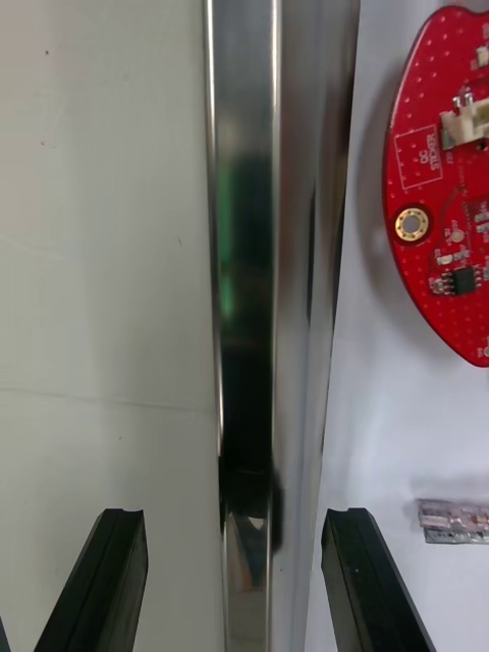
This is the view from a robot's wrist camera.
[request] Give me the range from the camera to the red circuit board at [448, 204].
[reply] The range from the camera to the red circuit board at [448, 204] is 7.1 cm.
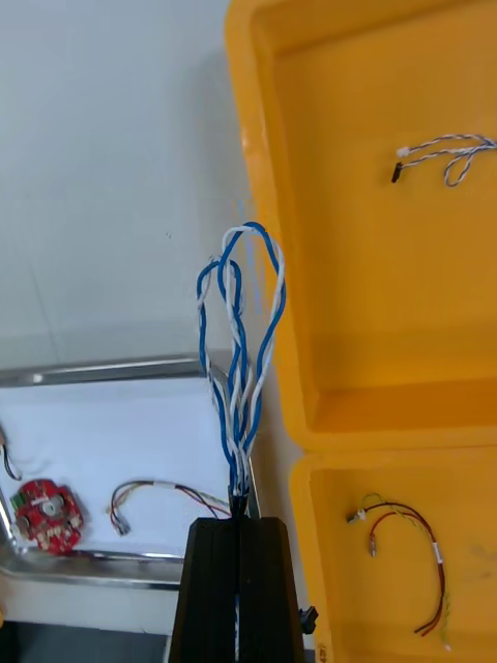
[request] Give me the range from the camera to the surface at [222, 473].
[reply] The range from the camera to the surface at [222, 473] is 40.6 cm.
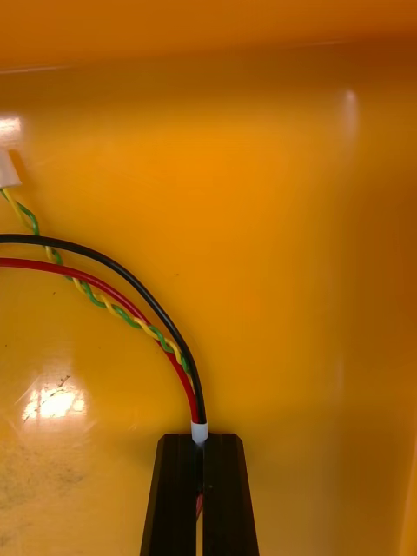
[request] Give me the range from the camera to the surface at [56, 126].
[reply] The range from the camera to the surface at [56, 126] is 7.2 cm.
